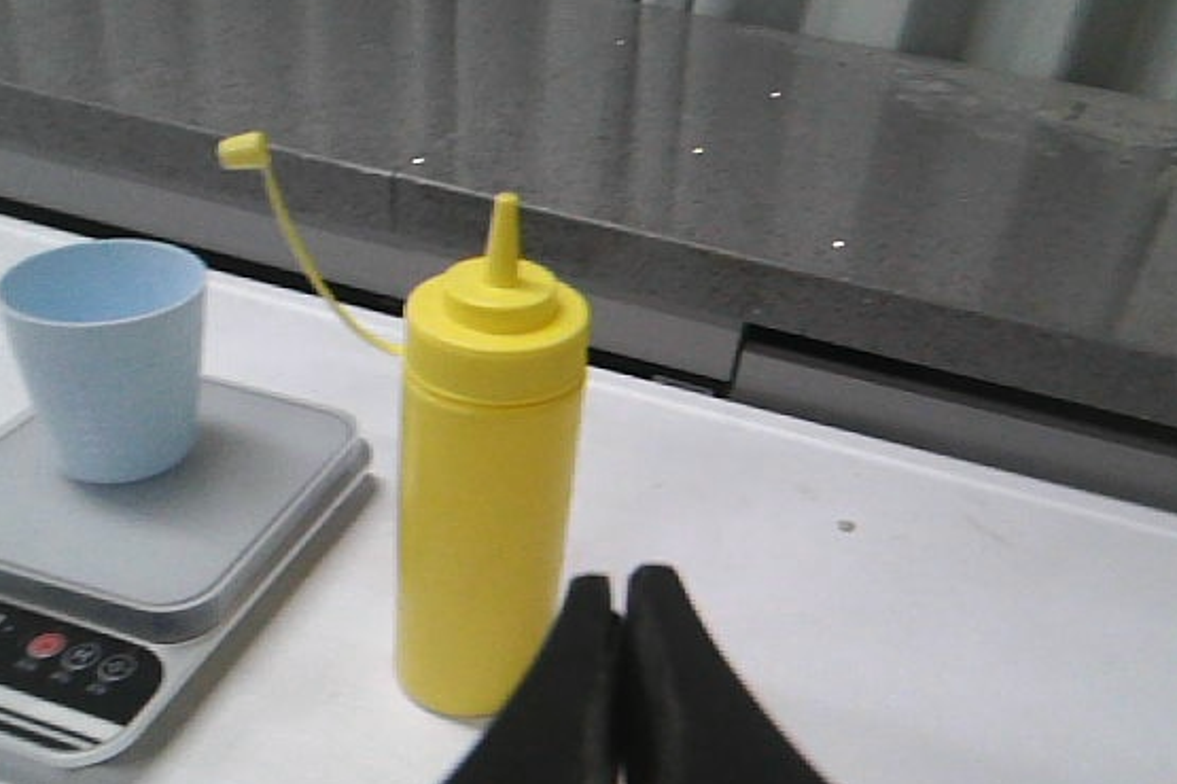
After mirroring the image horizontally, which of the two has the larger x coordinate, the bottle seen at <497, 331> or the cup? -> the cup
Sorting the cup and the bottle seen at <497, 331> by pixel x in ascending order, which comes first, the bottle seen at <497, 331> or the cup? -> the cup
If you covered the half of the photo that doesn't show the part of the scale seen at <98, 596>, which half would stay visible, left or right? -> left
